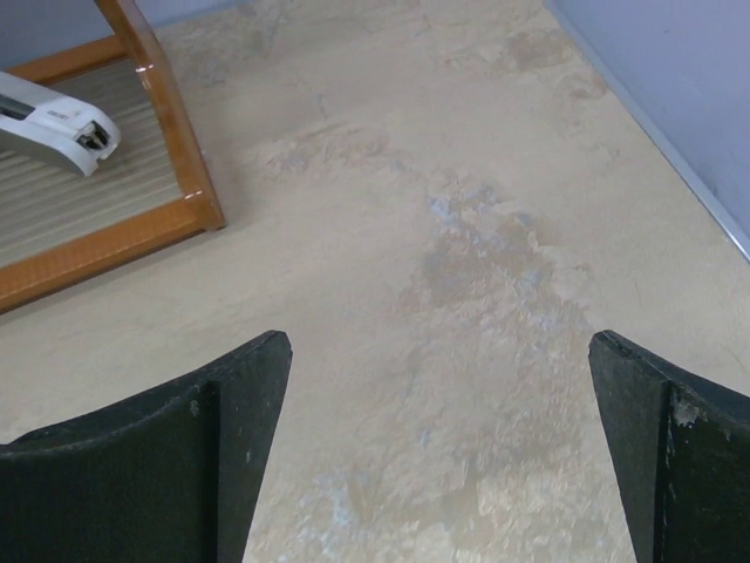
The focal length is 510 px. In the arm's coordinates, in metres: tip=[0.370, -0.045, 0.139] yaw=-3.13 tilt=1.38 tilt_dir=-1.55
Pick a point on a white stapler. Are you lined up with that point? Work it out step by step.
White stapler: at (15, 114)
Where the gripper would land, going straight down: (452, 433)
Gap right in the image ≈ -0.263 m
Gap up in the image ≈ 0.182 m
Image right, in the arm's axes = (cos(yaw), sin(yaw)) = (cos(-3.13), sin(-3.13)) = (-1.000, -0.012)
Image up, in the arm's axes = (-sin(yaw), cos(yaw)) = (0.012, -1.000)
Move = gap right · image right + gap up · image up = -0.263 · (-1.000, -0.012) + 0.182 · (0.012, -1.000) = (0.265, -0.179) m
New position = tip + move = (0.370, -0.045) + (0.265, -0.179) = (0.635, -0.224) m
Length of the move = √(0.265² + (-0.179)²) = 0.320 m
Lined up (within 0.02 m)? 0.320 ≥ 0.02, so no
